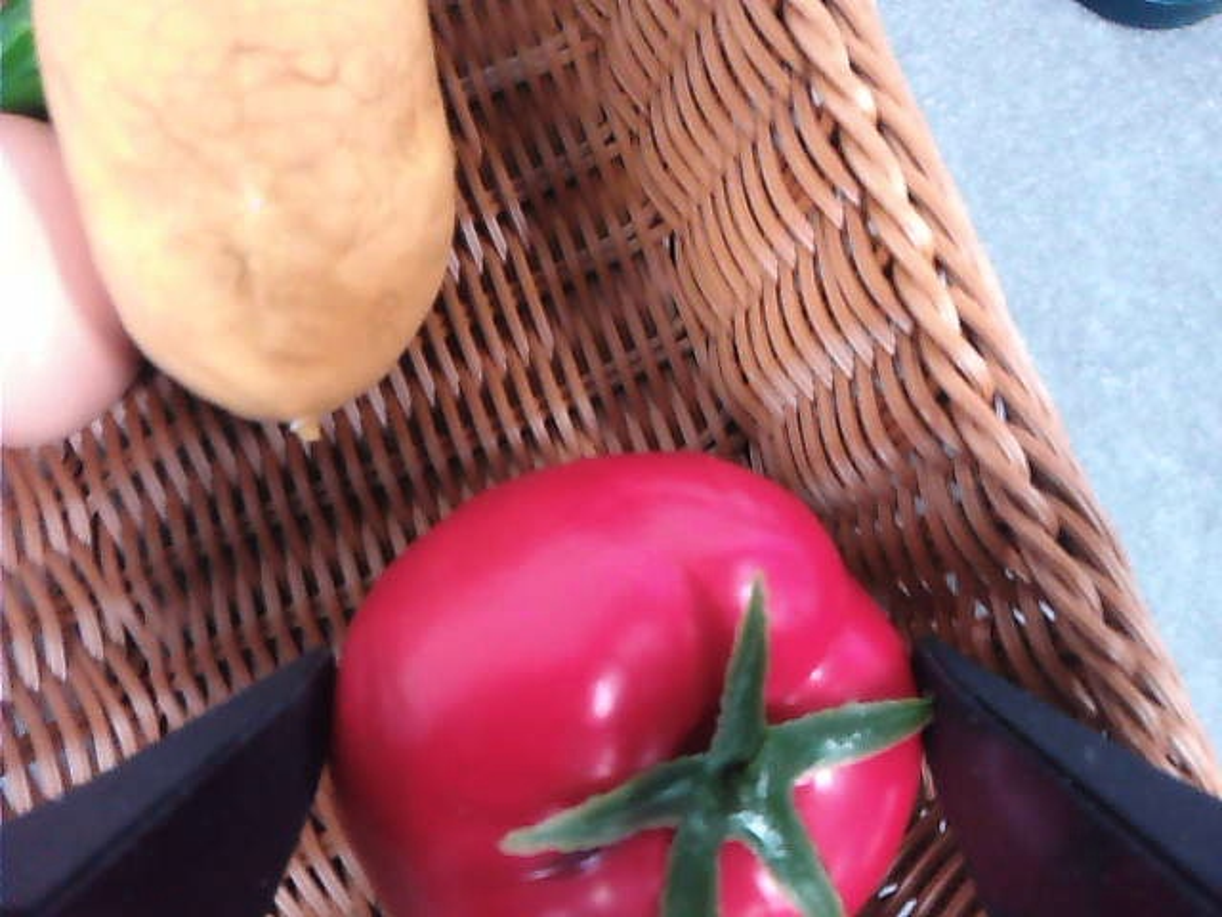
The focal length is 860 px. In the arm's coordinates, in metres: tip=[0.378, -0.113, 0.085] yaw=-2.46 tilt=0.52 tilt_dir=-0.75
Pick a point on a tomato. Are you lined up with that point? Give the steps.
Tomato: pixel (556, 633)
Spot straight below the gripper: (632, 667)
Error right in the image ≈ -0.007 m
Error up in the image ≈ 0.006 m
Image right, in the arm's axes = (cos(yaw), sin(yaw)) = (cos(-2.46), sin(-2.46)) = (-0.777, -0.630)
Image up, in the arm's axes = (-sin(yaw), cos(yaw)) = (0.630, -0.777)
Move = error right × image right + error up × image up = -0.007 × (-0.777, -0.630) + 0.006 × (0.630, -0.777) = (0.009, 0.000) m
New position = tip + move = (0.378, -0.113) + (0.009, 0.000) = (0.387, -0.113) m
Length of the move = √(0.009² + 0.000²) = 0.009 m
Lined up (within 0.02 m)? 0.009 < 0.02, so yes
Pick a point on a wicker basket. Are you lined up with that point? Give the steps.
Wicker basket: pixel (821, 287)
Spot straight below the gripper: (632, 667)
Error right in the image ≈ 0.031 m
Error up in the image ≈ 0.059 m
Image right, in the arm's axes = (cos(yaw), sin(yaw)) = (cos(-2.46), sin(-2.46)) = (-0.777, -0.630)
Image up, in the arm's axes = (-sin(yaw), cos(yaw)) = (0.630, -0.777)
Move = error right × image right + error up × image up = 0.031 × (-0.777, -0.630) + 0.059 × (0.630, -0.777) = (0.013, -0.065) m
New position = tip + move = (0.378, -0.113) + (0.013, -0.065) = (0.391, -0.178) m
Length of the move = √(0.013² + (-0.065)²) = 0.066 m
Lined up (within 0.02 m)? 0.066 ≥ 0.02, so no
